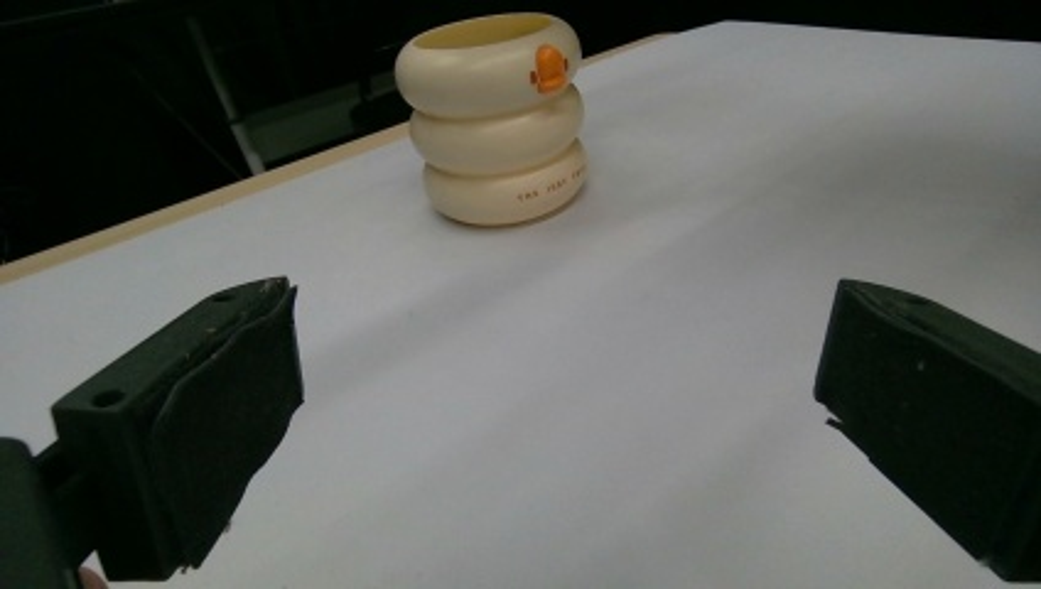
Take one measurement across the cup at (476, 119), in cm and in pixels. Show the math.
Real span ≈ 9.5 cm
Edge pixels: (410, 123), (582, 115)
Span in the image = sqrt((582 - 410)^2 + (123 - 115)^2) = 172 px
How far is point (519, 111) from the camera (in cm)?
27.6
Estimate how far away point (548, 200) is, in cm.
30.5
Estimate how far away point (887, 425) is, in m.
0.078
